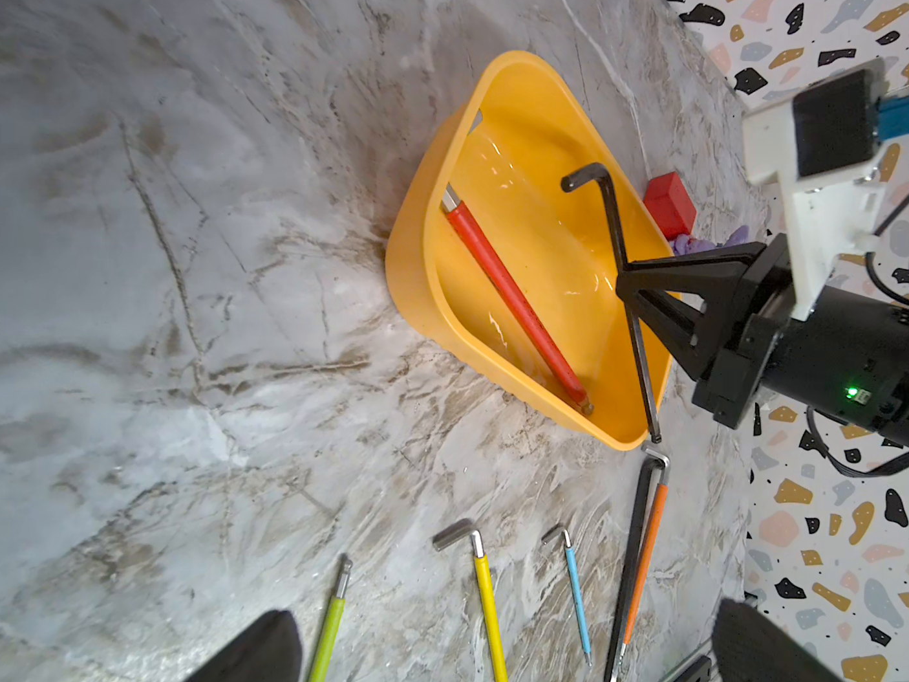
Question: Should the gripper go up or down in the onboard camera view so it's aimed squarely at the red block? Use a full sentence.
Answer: In the camera picture, the vertical way to aim at the red block is up.

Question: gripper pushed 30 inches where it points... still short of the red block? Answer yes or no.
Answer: No.

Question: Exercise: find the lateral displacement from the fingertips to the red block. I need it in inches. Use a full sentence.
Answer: With respect to the gripper tips, the lateral displacement of the red block is 6.2 inches right.

